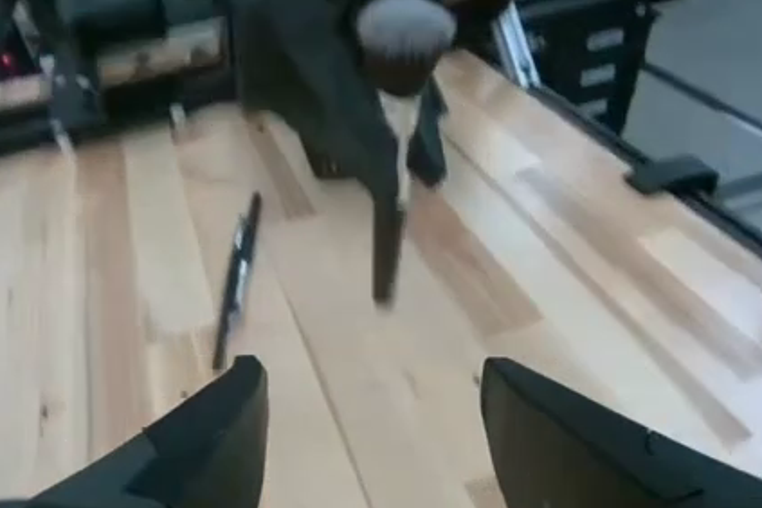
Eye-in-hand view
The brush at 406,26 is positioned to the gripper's right.
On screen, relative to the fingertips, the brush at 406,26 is higher.
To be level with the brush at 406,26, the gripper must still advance 111 mm.
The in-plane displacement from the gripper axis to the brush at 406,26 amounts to 14 mm right and 69 mm up.
